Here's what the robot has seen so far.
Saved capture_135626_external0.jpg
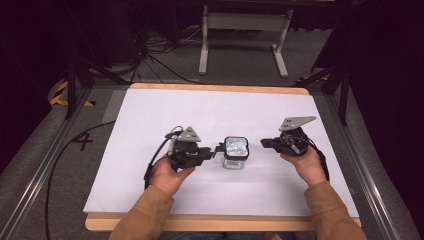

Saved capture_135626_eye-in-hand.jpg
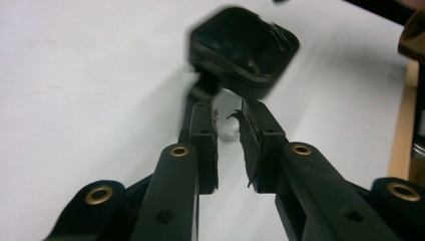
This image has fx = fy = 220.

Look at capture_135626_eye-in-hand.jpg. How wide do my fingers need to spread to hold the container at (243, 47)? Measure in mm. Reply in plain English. The width of the container at (243, 47) is 68 mm.
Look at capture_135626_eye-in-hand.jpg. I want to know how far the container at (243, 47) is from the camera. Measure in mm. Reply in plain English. The photo places the container at (243, 47) at a depth of 153 mm.
